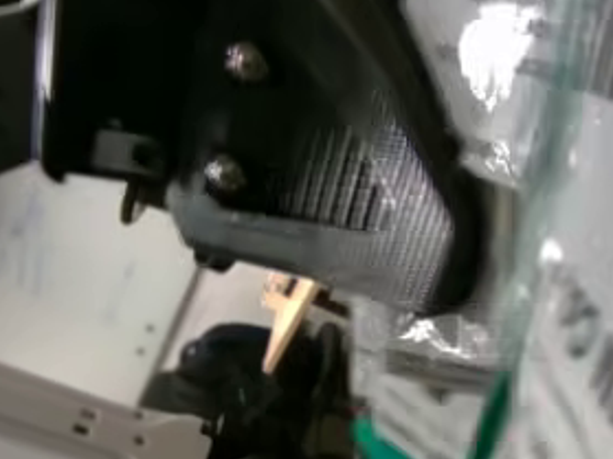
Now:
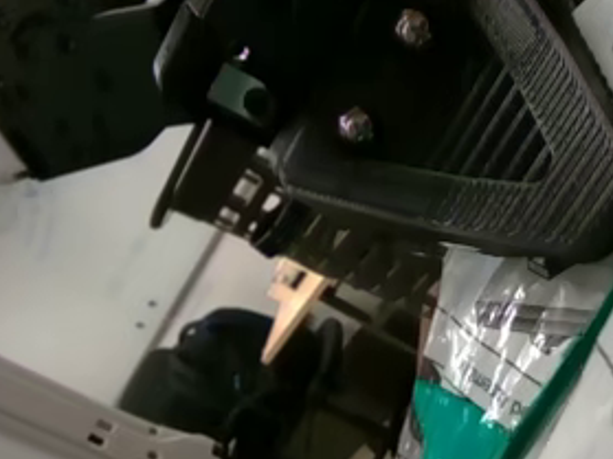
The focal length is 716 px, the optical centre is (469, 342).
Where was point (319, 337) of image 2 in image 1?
[318, 342]
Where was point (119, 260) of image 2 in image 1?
[112, 288]
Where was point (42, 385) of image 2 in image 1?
[26, 377]
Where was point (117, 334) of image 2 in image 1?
[119, 362]
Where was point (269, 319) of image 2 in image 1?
[266, 330]
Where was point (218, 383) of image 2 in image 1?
[223, 398]
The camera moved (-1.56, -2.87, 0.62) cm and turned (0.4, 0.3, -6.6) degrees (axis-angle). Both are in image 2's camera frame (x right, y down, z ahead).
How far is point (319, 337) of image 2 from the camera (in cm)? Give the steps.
Match in image 1: (318, 342)
Lens distortion: small
With the camera's turn undone = (318, 342) rotated by (-0.4, -0.3, 6.6) degrees = (315, 329)
Parallax in y = 329 - 337 = -8 px, too small to triangulate
Depth ≈ 259.6 cm
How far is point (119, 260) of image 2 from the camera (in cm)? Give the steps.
Match in image 1: (112, 288)
Lens distortion: small
With the camera's turn undone = (112, 288) rotated by (-0.4, -0.3, 6.6) degrees = (116, 252)
Parallax in y = 252 - 260 = -8 px, too small to triangulate
Depth ≈ 276.1 cm
